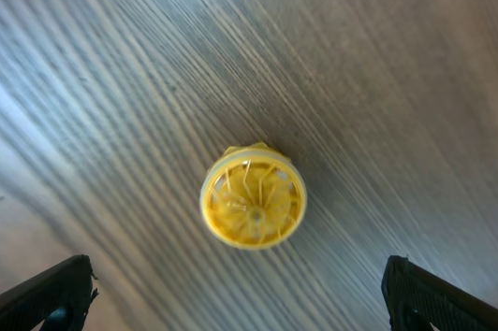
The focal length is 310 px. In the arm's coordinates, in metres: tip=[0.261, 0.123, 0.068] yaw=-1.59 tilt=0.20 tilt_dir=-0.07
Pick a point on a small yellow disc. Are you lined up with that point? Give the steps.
Small yellow disc: pixel (254, 195)
Going straight down, the gripper lands at: (236, 206)
Gap right in the image ~ 0.008 m
Gap up in the image ~ 0.005 m
Image right, in the arm's axes = (cos(yaw), sin(yaw)) = (cos(-1.59), sin(-1.59)) = (-0.019, -1.000)
Image up, in the arm's axes = (-sin(yaw), cos(yaw)) = (1.000, -0.019)
Move = gap right * image right + gap up * image up = 0.008 * (-0.019, -1.000) + 0.005 * (1.000, -0.019) = (0.005, -0.008) m
Goal = tip + move = (0.261, 0.123) + (0.005, -0.008) = (0.266, 0.115) m
Length of the move = sqrt(0.005**2 + (-0.008)**2) = 0.009 m
Lined up (within 0.02 m)? 0.009 < 0.02, so yes
